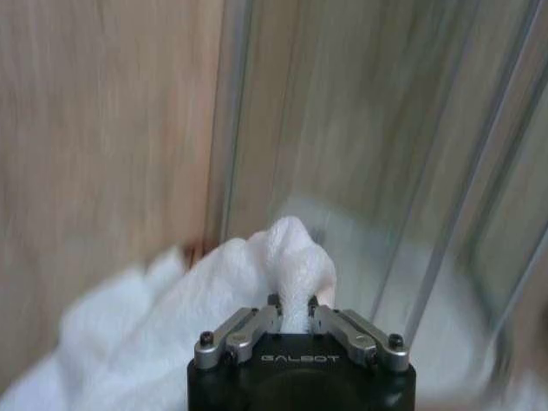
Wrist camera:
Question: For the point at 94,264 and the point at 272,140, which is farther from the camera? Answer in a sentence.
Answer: It's the point at 272,140.

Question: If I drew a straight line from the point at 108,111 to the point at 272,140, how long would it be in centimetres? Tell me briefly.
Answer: About 26 centimetres.

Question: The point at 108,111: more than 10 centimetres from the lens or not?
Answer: Yes

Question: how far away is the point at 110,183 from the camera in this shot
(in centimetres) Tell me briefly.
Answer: About 31 centimetres from the camera.

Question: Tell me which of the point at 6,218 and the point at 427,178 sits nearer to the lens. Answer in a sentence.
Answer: That's the point at 6,218.

